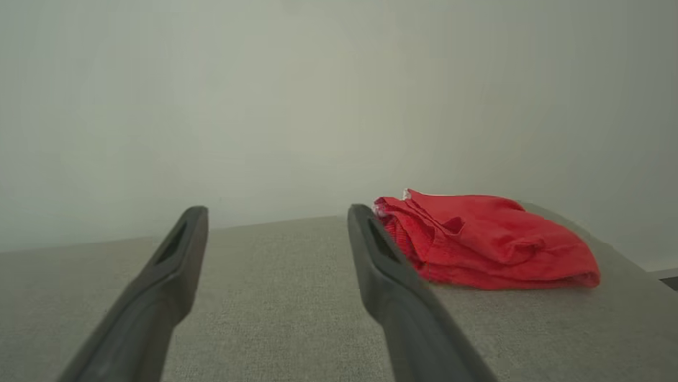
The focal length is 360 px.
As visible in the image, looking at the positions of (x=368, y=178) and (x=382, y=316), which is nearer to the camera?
(x=382, y=316)

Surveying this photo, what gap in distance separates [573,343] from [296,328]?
0.651 ft

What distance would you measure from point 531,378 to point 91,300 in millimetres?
366

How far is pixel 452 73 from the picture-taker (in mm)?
547

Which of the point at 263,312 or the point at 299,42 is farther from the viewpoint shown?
the point at 299,42

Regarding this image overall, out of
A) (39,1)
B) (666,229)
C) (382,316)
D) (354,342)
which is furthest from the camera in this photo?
(666,229)

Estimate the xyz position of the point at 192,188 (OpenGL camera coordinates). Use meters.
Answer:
(-0.247, 0.004, -0.568)

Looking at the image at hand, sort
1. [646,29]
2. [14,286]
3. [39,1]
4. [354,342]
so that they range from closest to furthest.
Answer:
[354,342]
[14,286]
[39,1]
[646,29]

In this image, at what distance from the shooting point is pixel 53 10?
1.451 feet

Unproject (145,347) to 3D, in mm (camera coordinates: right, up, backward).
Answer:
(-38, -31, -65)

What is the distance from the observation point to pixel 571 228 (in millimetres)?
441

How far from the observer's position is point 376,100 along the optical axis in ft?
1.80

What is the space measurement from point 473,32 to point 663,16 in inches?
11.25

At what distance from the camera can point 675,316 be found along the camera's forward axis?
29.2cm

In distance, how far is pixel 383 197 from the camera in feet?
1.31

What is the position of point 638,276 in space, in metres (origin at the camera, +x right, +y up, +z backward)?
(0.264, -0.075, -0.342)

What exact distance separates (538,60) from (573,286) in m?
0.37

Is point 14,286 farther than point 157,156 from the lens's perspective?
No

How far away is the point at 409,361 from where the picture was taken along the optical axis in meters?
0.07

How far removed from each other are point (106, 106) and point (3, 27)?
0.19 meters

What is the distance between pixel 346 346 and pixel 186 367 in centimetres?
11.8

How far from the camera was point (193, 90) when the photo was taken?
1.669 feet

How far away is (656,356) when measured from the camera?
25.8 cm
